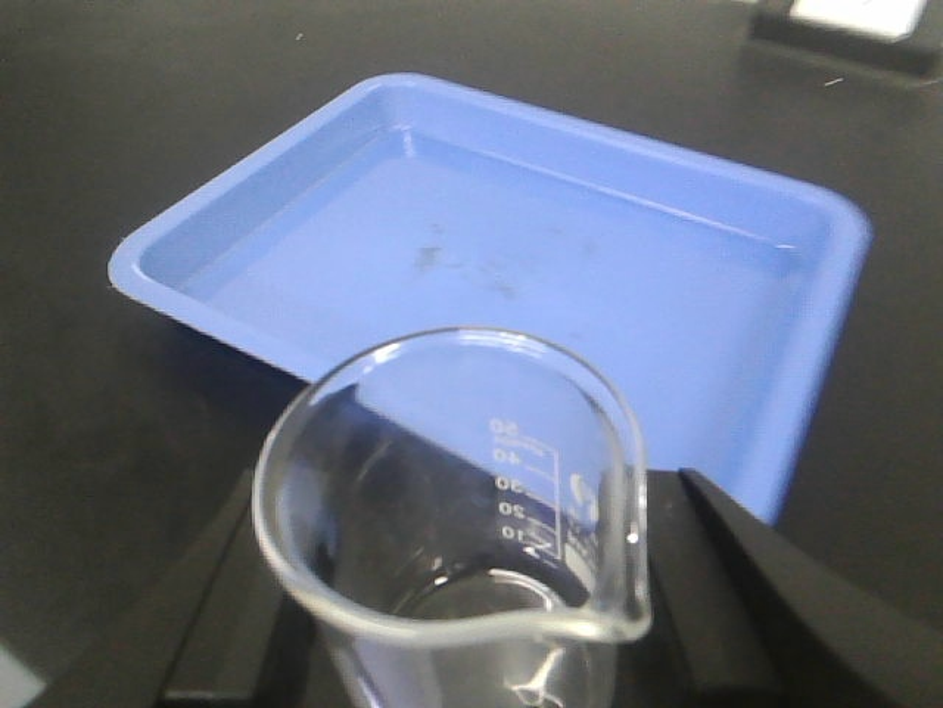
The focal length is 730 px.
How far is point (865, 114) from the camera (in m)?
0.558
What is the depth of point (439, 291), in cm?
39.6
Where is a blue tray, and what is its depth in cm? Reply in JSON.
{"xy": [428, 202], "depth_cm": 45.5}
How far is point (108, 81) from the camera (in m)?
0.571
